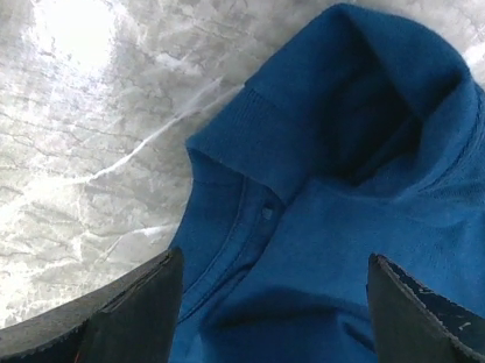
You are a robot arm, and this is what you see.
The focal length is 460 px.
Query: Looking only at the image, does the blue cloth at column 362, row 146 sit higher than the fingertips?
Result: yes
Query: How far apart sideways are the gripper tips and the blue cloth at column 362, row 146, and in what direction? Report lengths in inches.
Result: 1.2 in to the right
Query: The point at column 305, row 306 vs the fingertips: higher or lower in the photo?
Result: lower
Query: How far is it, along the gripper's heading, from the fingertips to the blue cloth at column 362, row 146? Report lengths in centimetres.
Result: 3.5 cm
